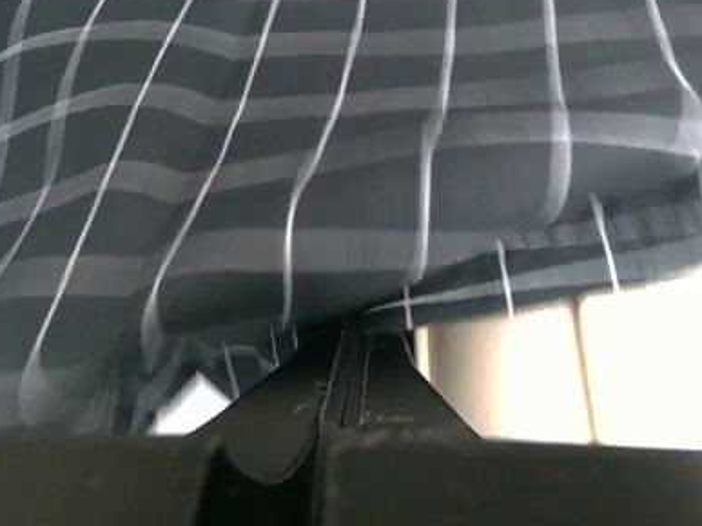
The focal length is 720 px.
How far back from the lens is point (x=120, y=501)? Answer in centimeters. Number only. 3.2
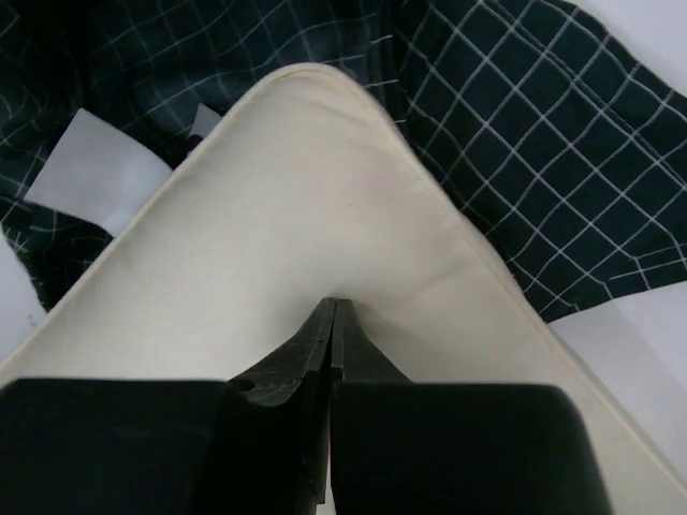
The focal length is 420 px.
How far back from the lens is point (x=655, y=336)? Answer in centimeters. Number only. 20.3
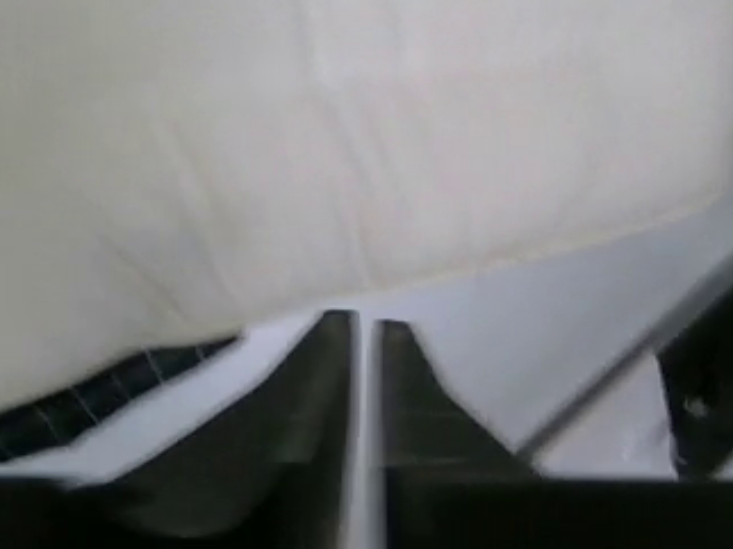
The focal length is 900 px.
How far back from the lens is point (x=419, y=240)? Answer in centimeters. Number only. 30.4
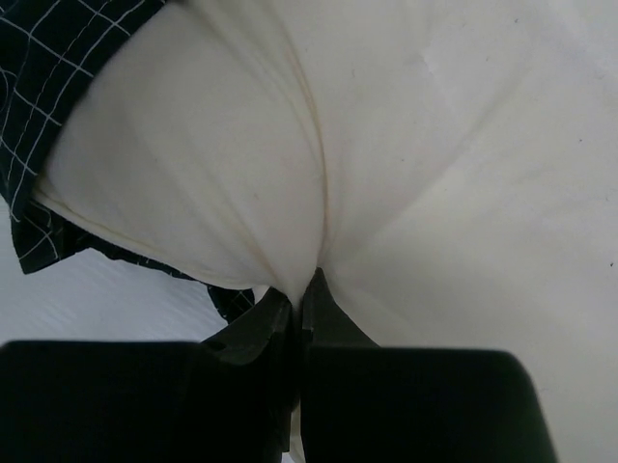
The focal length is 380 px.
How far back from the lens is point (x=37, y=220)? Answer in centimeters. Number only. 17.3
